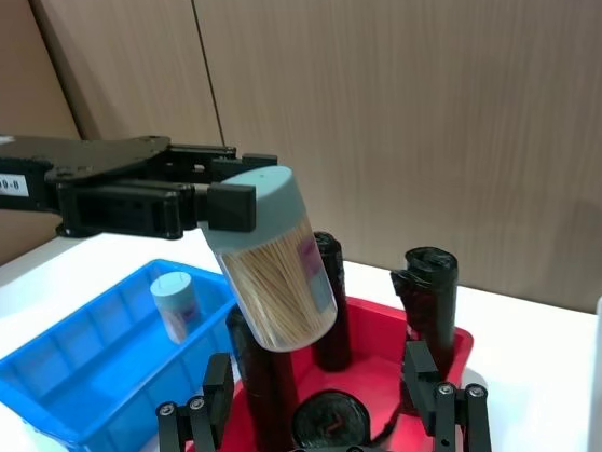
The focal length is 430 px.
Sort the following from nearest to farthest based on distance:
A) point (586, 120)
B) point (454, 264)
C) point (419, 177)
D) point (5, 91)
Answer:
point (454, 264) → point (586, 120) → point (419, 177) → point (5, 91)

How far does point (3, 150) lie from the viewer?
193mm

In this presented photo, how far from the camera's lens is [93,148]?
0.682ft

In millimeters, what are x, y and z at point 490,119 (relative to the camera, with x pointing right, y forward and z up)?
(211, 468, 119)

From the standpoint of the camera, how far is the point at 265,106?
622 mm

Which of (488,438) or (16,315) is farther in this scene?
(16,315)

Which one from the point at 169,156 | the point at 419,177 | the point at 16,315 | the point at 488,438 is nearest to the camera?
the point at 488,438

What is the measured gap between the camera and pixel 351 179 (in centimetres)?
60.4

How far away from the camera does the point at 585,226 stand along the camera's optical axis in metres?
0.468

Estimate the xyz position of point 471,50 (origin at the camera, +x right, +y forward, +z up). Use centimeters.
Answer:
(18.1, 44.5, 18.7)

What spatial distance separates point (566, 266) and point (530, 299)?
0.222 ft

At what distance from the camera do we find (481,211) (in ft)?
1.720

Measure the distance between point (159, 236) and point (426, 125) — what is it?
0.422m

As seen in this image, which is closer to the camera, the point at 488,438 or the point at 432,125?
the point at 488,438

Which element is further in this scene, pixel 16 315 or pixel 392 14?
pixel 16 315

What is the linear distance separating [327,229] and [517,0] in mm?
387

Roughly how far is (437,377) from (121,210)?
13.0cm

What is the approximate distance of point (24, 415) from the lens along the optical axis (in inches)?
15.16

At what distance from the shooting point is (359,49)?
0.509 m

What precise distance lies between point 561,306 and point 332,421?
0.426 meters

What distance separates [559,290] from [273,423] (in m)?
0.389

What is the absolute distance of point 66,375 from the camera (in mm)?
510

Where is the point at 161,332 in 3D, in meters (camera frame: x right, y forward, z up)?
(-0.188, 0.574, -0.144)
